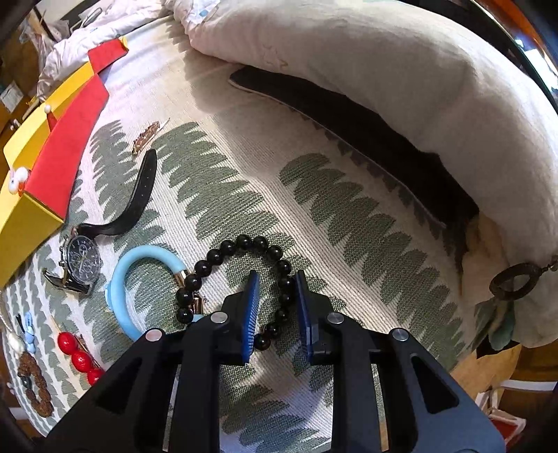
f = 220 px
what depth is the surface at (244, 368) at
9.8 cm
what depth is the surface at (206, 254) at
11.9 cm
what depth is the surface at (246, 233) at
12.6 cm
